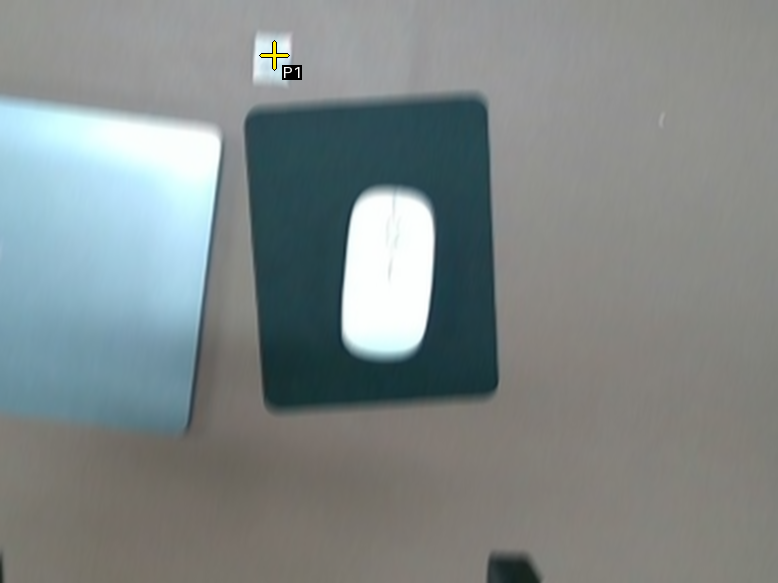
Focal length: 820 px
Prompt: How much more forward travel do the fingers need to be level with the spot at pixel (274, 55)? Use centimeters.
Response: 39.7

